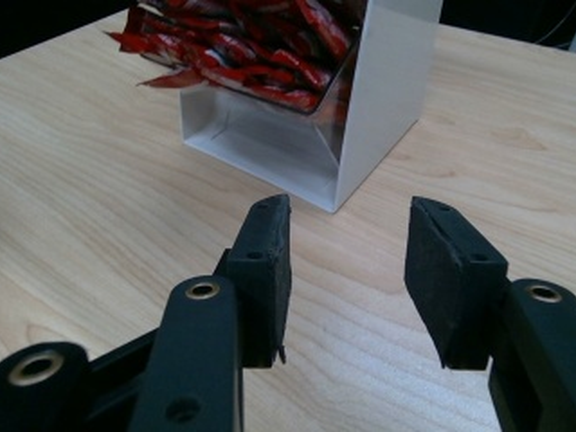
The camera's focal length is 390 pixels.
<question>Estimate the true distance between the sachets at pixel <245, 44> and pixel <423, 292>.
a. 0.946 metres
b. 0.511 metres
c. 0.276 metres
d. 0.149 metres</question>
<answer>d</answer>
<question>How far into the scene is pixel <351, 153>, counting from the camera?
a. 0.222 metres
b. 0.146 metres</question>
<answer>a</answer>
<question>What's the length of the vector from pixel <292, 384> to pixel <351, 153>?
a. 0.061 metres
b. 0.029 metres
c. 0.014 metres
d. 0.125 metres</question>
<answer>d</answer>
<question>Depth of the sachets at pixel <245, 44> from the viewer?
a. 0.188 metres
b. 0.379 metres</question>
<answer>a</answer>
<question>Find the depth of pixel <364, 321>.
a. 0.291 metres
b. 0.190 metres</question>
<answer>b</answer>
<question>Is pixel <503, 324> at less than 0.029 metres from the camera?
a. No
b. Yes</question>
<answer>a</answer>
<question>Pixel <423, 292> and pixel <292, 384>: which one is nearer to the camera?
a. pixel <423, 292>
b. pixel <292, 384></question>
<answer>a</answer>
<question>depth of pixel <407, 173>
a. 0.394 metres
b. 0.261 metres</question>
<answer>b</answer>
